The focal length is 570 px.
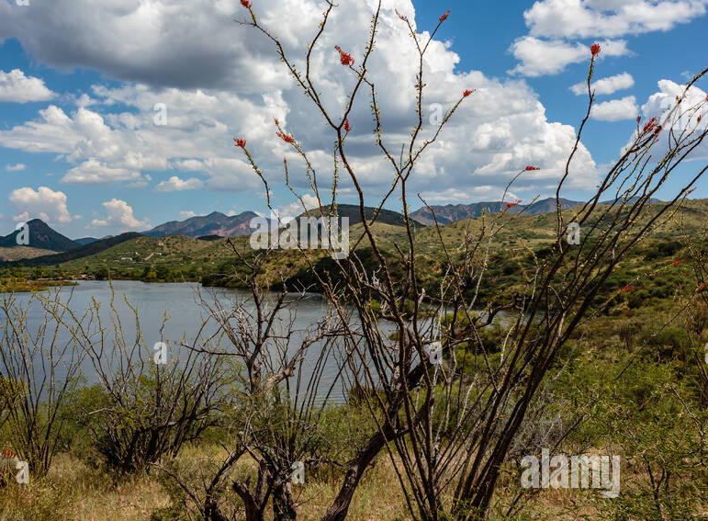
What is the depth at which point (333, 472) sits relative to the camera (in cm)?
678

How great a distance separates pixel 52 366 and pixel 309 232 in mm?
4774

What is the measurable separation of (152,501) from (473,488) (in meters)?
3.69

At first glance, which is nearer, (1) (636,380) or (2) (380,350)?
(2) (380,350)

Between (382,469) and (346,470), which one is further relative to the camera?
(382,469)

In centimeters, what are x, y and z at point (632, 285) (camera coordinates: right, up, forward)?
(169, -16, 370)

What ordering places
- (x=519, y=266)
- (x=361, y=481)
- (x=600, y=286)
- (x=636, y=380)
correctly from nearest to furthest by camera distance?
1. (x=600, y=286)
2. (x=519, y=266)
3. (x=636, y=380)
4. (x=361, y=481)

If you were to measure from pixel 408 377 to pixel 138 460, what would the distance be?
192 inches

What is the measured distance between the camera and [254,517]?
4.10 meters

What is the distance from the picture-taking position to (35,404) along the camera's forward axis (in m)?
6.80

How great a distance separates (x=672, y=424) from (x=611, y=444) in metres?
0.64

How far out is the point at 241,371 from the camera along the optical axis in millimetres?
5394

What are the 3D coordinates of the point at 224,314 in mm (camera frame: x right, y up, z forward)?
(-1212, -506, 5225)

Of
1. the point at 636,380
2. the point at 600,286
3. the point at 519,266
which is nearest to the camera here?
the point at 600,286

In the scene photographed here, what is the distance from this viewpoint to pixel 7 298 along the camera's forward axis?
6.57 m

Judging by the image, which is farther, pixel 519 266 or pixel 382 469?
pixel 382 469

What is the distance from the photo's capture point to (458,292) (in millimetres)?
3955

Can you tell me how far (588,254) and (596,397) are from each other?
1318 millimetres

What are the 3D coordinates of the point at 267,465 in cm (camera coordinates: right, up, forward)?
(-67, -158, 433)

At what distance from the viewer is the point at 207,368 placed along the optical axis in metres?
6.93

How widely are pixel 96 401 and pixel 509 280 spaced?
1643 cm

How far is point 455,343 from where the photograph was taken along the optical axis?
3789 mm

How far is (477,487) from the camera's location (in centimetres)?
407
